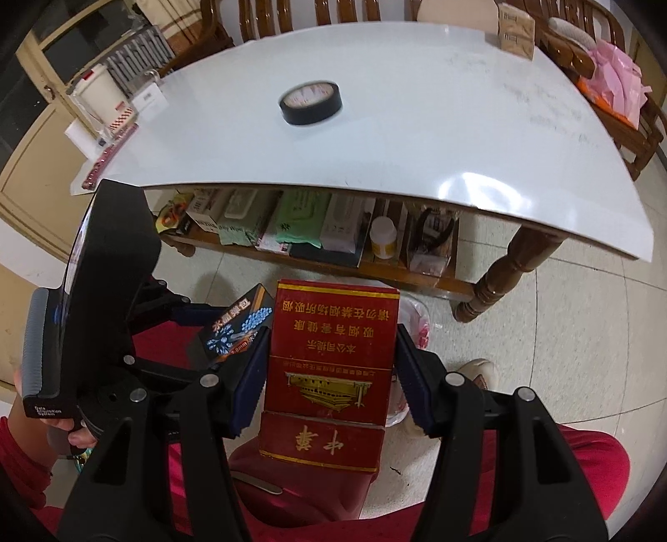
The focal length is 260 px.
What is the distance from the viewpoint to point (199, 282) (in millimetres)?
792

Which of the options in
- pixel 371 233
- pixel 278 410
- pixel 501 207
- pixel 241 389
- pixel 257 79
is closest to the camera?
pixel 241 389

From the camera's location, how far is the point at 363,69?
0.733 ft

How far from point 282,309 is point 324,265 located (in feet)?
1.331

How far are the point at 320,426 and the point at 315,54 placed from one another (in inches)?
16.38

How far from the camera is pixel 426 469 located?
0.447 meters

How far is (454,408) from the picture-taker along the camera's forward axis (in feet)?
0.206

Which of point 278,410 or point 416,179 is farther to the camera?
point 416,179

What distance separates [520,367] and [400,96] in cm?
66.1

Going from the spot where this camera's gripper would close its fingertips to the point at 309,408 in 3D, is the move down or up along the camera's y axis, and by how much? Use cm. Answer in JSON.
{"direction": "down", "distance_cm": 2.3}

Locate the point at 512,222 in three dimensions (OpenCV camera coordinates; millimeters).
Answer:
(119, -30, 140)

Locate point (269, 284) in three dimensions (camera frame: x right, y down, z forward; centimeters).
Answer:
(-18.9, 4.8, 73.1)

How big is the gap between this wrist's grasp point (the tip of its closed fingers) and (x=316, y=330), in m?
0.027

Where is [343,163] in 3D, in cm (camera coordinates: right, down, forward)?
(0.6, -7.2, 16.7)

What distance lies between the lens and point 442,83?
18.8 cm

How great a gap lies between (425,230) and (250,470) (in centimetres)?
49.0

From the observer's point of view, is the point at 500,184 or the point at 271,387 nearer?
the point at 271,387

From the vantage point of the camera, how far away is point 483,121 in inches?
6.21

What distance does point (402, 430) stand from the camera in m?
0.504

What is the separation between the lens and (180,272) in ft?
2.731

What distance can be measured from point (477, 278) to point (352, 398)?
64.0 cm

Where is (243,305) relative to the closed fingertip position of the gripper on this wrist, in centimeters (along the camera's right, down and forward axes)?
(-7.2, -0.7, 6.0)

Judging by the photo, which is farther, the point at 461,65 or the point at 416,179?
the point at 461,65

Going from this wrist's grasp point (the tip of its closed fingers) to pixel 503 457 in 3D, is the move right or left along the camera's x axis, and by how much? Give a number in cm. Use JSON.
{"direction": "right", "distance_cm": 5.1}

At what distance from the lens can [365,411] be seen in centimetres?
9.5

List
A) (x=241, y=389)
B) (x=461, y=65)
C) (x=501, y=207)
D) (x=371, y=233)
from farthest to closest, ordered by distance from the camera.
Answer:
(x=371, y=233) → (x=461, y=65) → (x=501, y=207) → (x=241, y=389)

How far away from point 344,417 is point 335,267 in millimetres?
420
